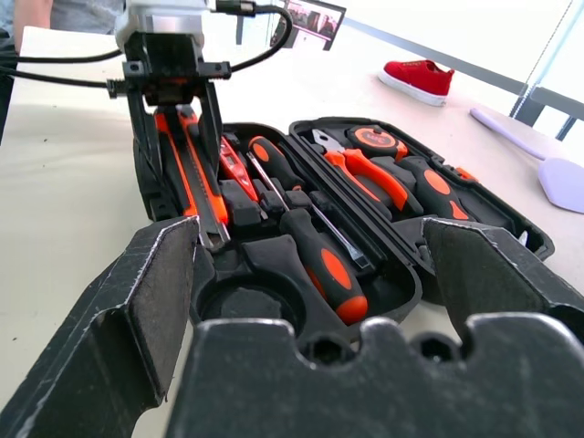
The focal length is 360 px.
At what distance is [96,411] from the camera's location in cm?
5.6

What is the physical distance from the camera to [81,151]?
0.316 metres

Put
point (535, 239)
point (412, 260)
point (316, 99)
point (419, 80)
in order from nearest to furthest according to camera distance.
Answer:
point (412, 260), point (535, 239), point (316, 99), point (419, 80)

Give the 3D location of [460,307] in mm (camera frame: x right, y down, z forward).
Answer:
(39, 21, 83)

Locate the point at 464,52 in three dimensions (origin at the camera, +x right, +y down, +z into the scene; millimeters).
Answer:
(438, -409, 900)

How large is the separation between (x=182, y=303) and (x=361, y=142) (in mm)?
323

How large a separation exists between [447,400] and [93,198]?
0.280 meters

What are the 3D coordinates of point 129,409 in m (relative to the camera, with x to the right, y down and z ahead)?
(-0.028, 0.034, 0.063)

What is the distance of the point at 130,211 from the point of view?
26.1cm

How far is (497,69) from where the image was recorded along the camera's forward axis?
854mm

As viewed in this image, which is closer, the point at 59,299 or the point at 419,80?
the point at 59,299

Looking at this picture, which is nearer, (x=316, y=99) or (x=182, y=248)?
(x=182, y=248)

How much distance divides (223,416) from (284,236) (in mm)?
198

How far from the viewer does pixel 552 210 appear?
0.403 meters

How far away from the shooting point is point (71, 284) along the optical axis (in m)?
0.205

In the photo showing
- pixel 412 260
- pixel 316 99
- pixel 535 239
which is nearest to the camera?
pixel 412 260

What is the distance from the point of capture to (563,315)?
57mm

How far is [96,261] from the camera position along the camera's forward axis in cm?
22.1

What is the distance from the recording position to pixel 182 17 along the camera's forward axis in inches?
8.83

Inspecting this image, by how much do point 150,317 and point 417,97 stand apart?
2.269 feet

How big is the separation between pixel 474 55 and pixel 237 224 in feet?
2.950

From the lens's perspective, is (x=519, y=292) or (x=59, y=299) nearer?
(x=519, y=292)

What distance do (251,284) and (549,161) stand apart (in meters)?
0.477
